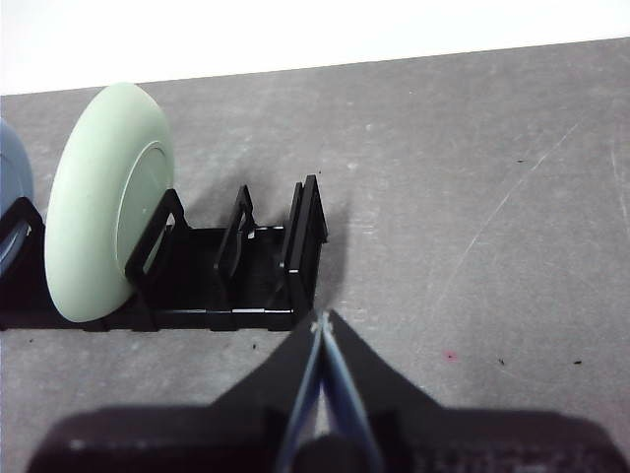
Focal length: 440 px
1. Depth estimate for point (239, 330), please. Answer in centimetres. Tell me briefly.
The z-distance from the camera to point (239, 330) is 38.7 cm.
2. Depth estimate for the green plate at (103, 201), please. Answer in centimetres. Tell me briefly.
The z-distance from the camera to the green plate at (103, 201) is 29.6 cm.
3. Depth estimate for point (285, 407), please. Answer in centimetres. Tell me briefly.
The z-distance from the camera to point (285, 407) is 7.7 cm.
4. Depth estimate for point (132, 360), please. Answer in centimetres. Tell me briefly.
The z-distance from the camera to point (132, 360) is 38.0 cm.
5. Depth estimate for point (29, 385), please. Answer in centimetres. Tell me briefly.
The z-distance from the camera to point (29, 385) is 37.6 cm.
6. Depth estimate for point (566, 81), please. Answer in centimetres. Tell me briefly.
The z-distance from the camera to point (566, 81) is 58.6 cm.
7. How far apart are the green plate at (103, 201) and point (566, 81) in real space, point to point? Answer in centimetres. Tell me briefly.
The green plate at (103, 201) and point (566, 81) sit about 57.7 cm from each other.
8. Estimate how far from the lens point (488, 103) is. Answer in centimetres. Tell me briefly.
Point (488, 103) appears at a camera distance of 57.6 cm.
